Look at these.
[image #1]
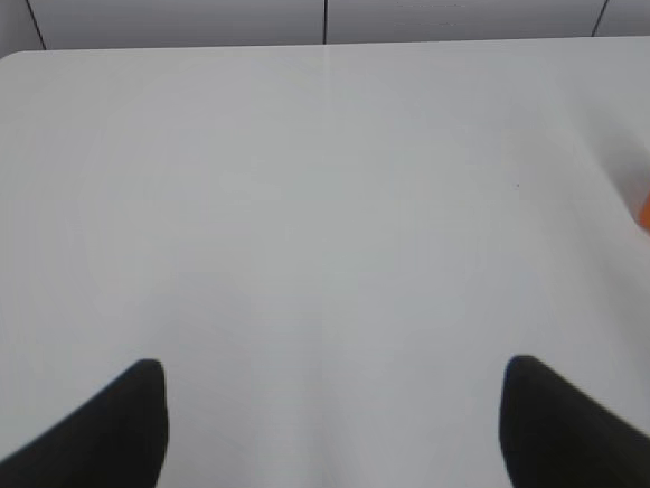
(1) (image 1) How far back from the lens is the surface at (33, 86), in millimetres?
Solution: 568 millimetres
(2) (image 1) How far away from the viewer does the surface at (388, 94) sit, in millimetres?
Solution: 590 millimetres
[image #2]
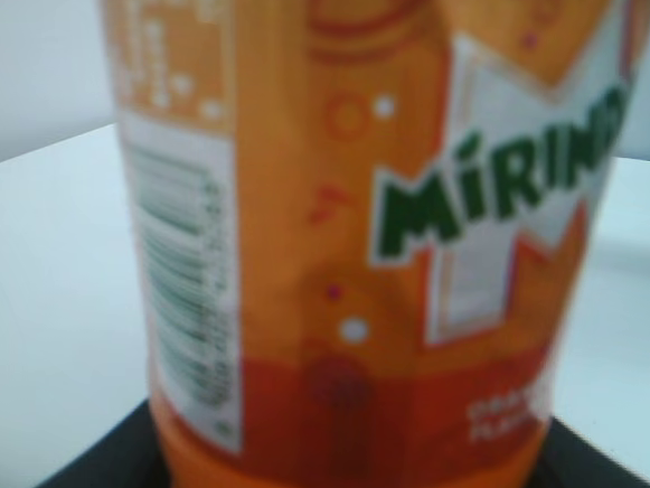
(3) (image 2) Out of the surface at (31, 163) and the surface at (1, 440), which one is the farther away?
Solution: The surface at (31, 163)
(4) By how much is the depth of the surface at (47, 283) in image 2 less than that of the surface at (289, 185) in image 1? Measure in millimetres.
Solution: 197 millimetres
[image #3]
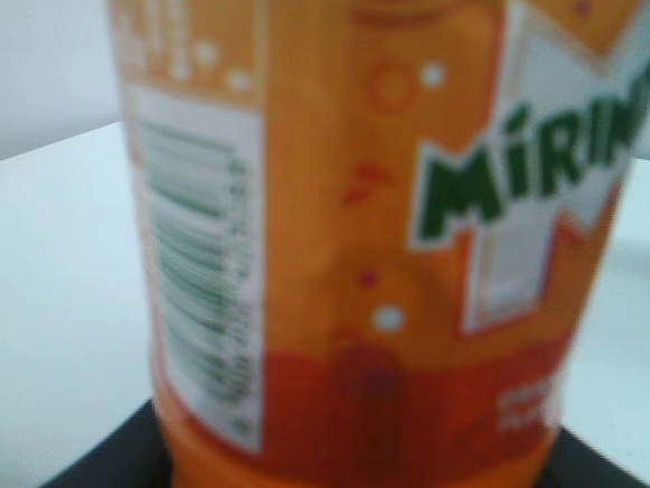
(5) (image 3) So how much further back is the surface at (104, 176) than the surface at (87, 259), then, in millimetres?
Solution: 88 millimetres
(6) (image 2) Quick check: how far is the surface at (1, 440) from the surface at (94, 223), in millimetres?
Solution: 166 millimetres
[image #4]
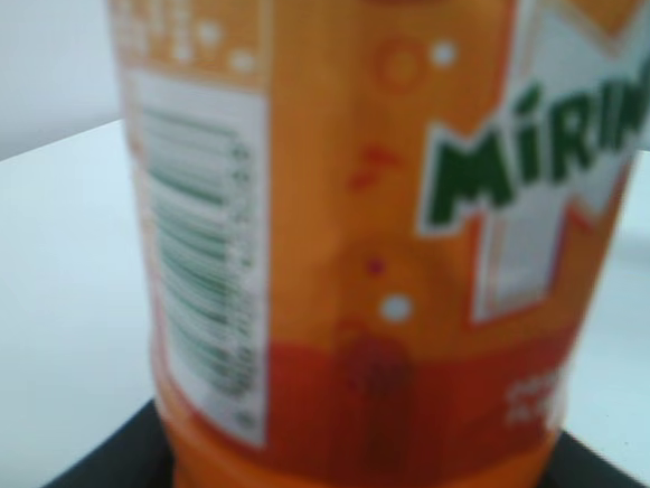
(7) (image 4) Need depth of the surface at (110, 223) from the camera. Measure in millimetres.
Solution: 343 millimetres
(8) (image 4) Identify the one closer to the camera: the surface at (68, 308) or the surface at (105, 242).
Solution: The surface at (68, 308)
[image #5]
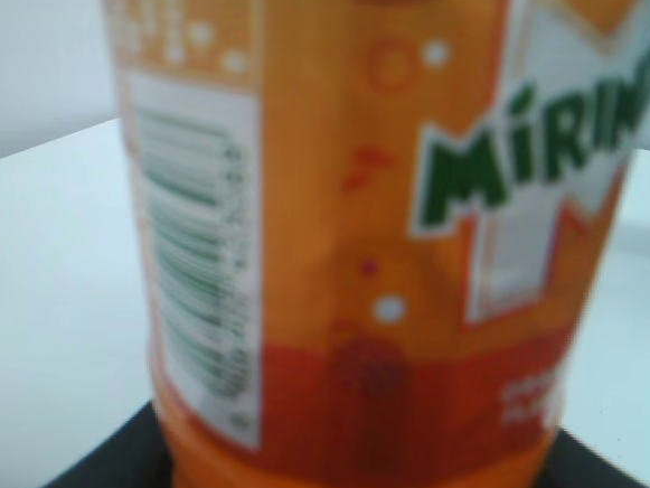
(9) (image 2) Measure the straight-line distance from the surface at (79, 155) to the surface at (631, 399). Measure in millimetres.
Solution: 392 millimetres
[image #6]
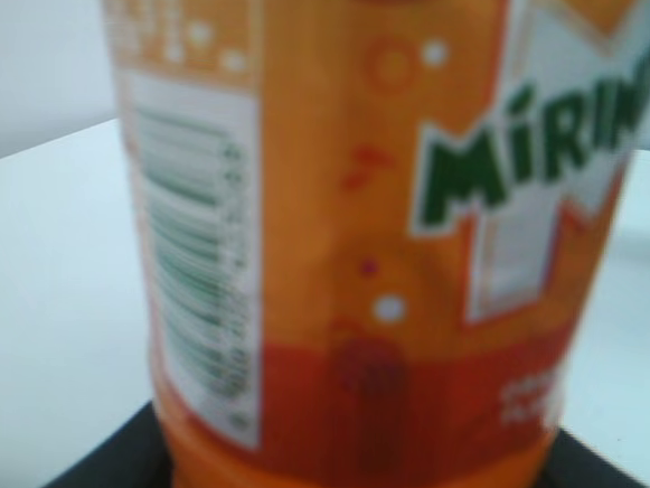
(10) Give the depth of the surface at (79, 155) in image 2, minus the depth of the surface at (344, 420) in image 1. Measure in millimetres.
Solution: 83 millimetres
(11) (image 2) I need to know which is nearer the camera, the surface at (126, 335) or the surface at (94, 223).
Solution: The surface at (126, 335)
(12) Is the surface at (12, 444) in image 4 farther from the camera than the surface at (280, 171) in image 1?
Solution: No
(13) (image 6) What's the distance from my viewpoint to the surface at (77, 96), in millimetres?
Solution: 529 millimetres
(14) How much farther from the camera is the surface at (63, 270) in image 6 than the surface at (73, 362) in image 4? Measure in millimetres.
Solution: 55 millimetres
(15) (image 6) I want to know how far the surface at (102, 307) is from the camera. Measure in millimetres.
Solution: 273 millimetres
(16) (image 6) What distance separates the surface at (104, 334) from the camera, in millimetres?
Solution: 256 millimetres
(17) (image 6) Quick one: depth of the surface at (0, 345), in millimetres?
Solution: 240 millimetres
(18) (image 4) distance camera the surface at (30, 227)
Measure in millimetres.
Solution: 324 millimetres
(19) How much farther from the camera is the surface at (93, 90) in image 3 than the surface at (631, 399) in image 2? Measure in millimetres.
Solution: 332 millimetres
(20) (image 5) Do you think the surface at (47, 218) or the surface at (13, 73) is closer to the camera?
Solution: The surface at (47, 218)
